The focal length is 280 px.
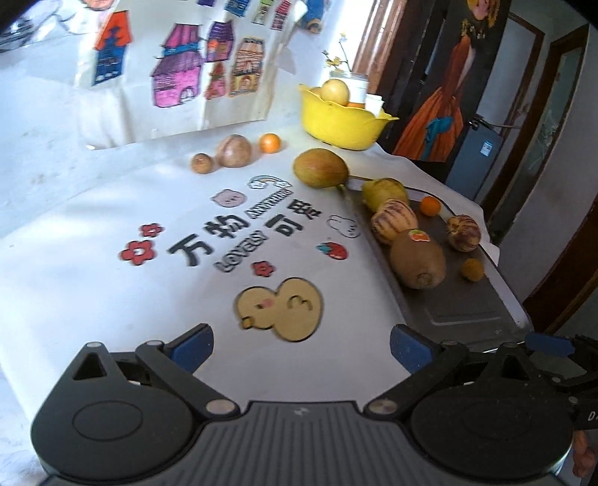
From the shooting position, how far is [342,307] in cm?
21.6

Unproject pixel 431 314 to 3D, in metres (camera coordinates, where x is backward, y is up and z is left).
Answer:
(-0.235, -0.051, -0.121)

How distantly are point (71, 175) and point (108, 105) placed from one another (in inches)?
3.25

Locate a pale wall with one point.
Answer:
[45,111]

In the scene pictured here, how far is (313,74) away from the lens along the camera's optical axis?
0.536 m

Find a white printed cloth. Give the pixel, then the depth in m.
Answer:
(111,299), 0.160 m

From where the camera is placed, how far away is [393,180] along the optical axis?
0.325m

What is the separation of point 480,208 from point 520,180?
189.8 cm

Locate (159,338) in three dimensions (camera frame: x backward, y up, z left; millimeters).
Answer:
(-153, -49, 89)

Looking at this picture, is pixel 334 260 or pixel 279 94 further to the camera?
pixel 279 94

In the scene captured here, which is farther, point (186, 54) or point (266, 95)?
point (266, 95)

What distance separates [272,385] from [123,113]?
0.297 m

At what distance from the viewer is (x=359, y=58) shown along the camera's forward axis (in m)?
0.527

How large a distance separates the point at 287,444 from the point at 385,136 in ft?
3.098

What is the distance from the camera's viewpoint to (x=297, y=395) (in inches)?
5.96

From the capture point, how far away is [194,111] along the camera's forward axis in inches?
12.44

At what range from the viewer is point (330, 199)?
0.351m

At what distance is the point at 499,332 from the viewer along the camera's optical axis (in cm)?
23.5

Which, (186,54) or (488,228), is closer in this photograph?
(186,54)
